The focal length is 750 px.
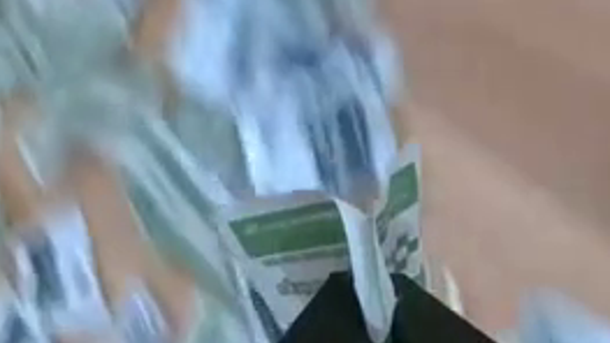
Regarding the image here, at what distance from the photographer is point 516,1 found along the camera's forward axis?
0.210 metres

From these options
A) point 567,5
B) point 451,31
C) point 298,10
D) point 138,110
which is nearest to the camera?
point 567,5

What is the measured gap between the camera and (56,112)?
1.091 feet

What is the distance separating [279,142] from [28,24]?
158 millimetres

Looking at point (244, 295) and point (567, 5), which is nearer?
point (567, 5)

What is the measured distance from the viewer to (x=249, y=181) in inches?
10.44

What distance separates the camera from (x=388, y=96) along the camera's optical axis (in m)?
0.233

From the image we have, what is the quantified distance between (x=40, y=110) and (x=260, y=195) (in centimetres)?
13.5

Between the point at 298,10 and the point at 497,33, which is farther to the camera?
the point at 298,10

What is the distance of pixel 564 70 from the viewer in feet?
0.665

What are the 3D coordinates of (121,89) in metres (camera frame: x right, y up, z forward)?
(-0.074, 0.033, 0.307)

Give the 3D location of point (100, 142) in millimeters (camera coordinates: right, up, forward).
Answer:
(-85, 12, 316)

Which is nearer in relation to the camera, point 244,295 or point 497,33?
point 497,33

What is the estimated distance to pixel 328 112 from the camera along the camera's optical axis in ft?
0.786

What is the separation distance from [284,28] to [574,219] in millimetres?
112

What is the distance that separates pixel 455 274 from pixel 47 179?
200 millimetres

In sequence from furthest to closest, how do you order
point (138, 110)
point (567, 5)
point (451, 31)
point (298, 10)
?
point (138, 110) → point (298, 10) → point (451, 31) → point (567, 5)

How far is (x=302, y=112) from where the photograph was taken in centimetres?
24.6

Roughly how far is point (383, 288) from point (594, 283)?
0.123 metres

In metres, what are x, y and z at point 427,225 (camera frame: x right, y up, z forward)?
(0.037, -0.017, 0.229)

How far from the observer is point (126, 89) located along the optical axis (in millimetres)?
305

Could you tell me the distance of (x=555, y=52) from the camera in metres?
0.204

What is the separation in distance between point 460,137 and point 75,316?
0.640 feet
